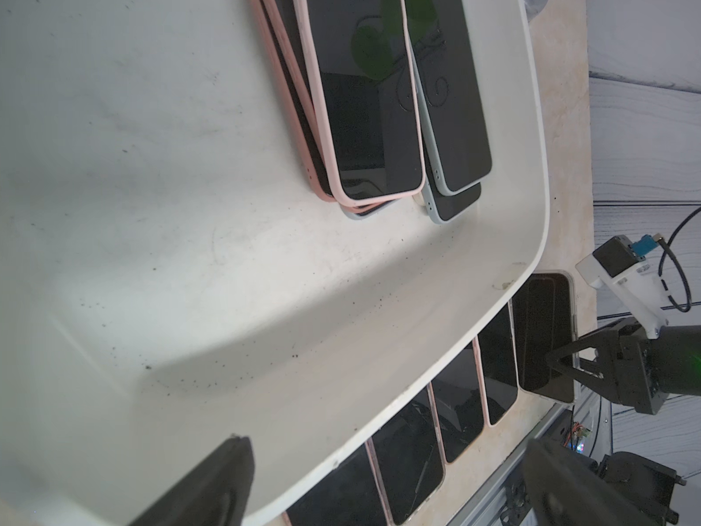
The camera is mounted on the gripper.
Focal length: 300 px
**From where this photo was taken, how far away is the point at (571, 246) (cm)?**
It's roughly 45.6 centimetres from the lens.

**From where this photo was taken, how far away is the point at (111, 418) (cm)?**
It's roughly 14.0 centimetres from the lens.

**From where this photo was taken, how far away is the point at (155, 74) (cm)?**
It's roughly 17.0 centimetres from the lens.

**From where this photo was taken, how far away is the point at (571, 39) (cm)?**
It's roughly 44.1 centimetres from the lens.

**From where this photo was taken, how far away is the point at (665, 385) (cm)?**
It's roughly 22.5 centimetres from the lens.

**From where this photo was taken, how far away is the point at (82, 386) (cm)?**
It's roughly 13.6 centimetres from the lens.

